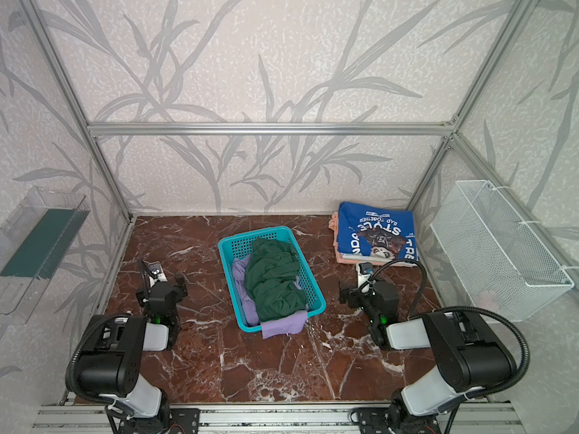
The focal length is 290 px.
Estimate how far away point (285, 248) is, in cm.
103.8
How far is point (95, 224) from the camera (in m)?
1.06
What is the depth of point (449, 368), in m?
0.48
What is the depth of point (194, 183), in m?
1.17
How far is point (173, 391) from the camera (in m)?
0.81
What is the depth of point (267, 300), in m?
0.90
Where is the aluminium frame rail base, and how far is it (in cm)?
(89, 425), 75.9 cm
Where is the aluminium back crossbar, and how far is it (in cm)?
(421, 129), 96.1 cm
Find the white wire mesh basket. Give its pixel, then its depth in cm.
(503, 279), 78.3 cm
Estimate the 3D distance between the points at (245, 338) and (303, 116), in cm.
73.3
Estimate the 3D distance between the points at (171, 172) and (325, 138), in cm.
58.1
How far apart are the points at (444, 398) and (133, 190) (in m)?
1.17
